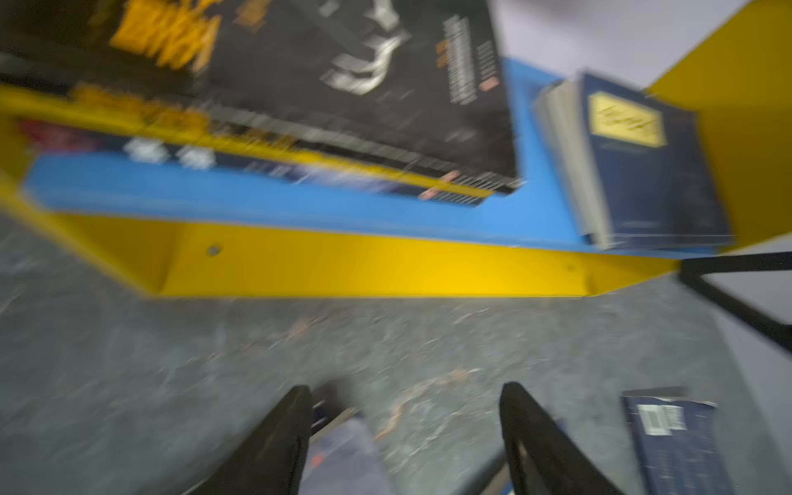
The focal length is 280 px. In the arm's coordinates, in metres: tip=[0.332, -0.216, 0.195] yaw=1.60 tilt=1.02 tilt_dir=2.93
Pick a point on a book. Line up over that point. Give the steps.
Book: at (623, 140)
Spot straight below the gripper: (324, 409)
Error right in the picture ≈ 0.185 m
Error up in the picture ≈ 0.173 m
Picture right, in the arm's axes = (cos(yaw), sin(yaw)) = (cos(1.60), sin(1.60)) = (-0.029, 1.000)
Picture up, in the arm's axes = (-sin(yaw), cos(yaw)) = (-1.000, -0.029)
Move = error right × picture right + error up × picture up = 0.185 × (-0.029, 1.000) + 0.173 × (-1.000, -0.029) = (-0.178, 0.180) m
New position = tip + move = (0.332, -0.216) + (-0.178, 0.180) = (0.154, -0.036) m
Length of the move = √((-0.178)² + 0.180²) = 0.253 m
Lined up before the move (within 0.02 m)? 0.253 ≥ 0.02, so no
